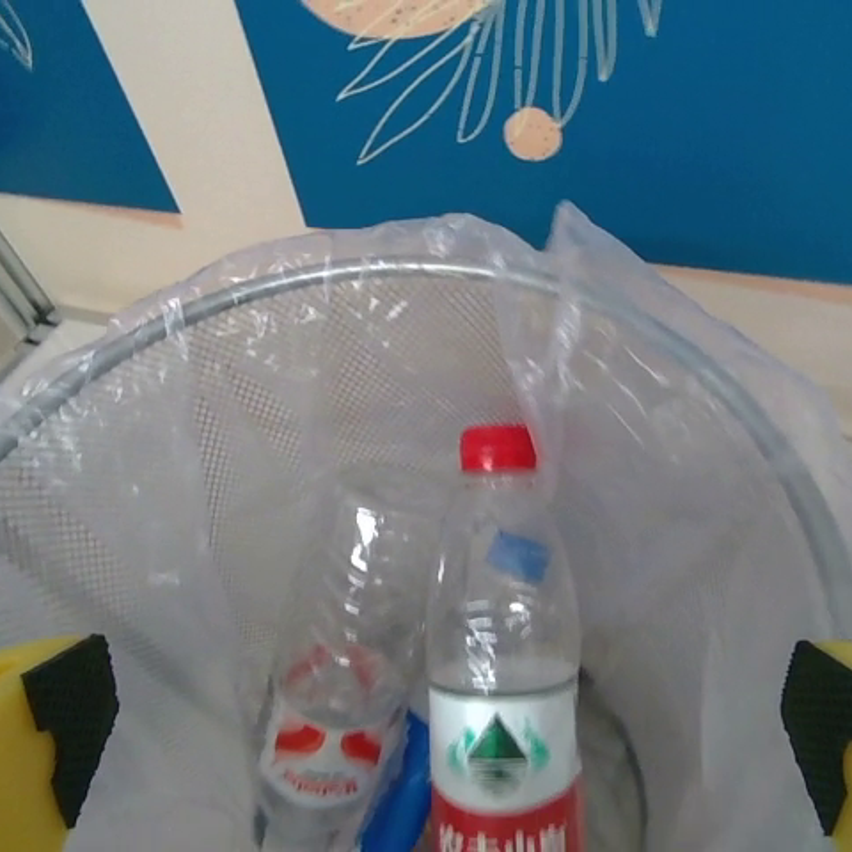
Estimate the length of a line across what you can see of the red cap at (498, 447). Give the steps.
Physical span ~ 1.8 cm
Endpoints: (498, 425), (498, 471)
Span in pixels = 471 - 425 = 46 px
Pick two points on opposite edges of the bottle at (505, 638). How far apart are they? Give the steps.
Physical span ~ 5.9 cm
Endpoints: (426, 639), (579, 638)
Span in pixels = sqrt((579 - 426)**2 + (639 - 638)**2) = 153 px
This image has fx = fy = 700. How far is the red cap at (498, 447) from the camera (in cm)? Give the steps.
Depth = focal length * physical span / span in pixels = 700 * 1.8 / 46 = 27.4 cm
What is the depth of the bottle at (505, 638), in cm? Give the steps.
Depth = focal length * physical span / span in pixels = 700 * 5.9 / 153 = 27.0 cm
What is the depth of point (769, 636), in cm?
18.9
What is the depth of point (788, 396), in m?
0.185
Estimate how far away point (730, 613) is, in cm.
21.1
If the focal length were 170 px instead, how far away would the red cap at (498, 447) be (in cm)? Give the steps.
Depth = focal length * physical span / span in pixels = 170 * 1.8 / 46 = 6.7 cm
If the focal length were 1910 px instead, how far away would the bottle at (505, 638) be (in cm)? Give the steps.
Depth = focal length * physical span / span in pixels = 1910 * 5.9 / 153 = 73.7 cm
